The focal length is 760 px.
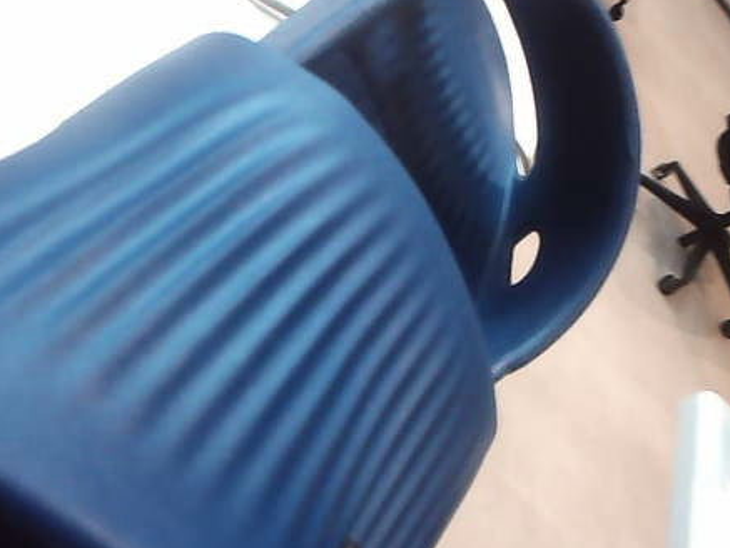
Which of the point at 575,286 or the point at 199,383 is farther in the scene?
the point at 575,286

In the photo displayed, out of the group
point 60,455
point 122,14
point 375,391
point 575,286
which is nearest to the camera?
point 60,455

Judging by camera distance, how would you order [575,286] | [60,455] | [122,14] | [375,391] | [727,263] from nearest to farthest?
[60,455], [375,391], [575,286], [122,14], [727,263]

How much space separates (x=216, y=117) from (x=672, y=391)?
2.879m

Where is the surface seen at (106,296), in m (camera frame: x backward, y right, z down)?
(-0.088, -0.030, 0.003)

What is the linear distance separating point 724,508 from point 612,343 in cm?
207.3

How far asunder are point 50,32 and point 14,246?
0.309 meters

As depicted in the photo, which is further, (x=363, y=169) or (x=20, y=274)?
(x=363, y=169)

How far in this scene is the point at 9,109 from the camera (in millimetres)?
324

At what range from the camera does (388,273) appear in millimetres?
117

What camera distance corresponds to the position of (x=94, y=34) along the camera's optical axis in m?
0.373

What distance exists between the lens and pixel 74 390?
7.9cm

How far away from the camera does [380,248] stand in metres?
0.117

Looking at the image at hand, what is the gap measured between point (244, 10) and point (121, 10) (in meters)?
0.091

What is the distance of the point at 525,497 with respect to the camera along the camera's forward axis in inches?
74.80

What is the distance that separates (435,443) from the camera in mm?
123

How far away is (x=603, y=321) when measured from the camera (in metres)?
2.614

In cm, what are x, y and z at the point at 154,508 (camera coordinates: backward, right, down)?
(-7.8, -2.1, 2.4)

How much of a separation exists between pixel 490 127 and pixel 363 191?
0.073 m

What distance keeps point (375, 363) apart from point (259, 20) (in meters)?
0.399

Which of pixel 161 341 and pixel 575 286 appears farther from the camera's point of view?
pixel 575 286

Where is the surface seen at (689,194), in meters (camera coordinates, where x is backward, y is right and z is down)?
(-3.539, 1.526, -0.374)

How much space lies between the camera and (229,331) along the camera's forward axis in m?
0.096
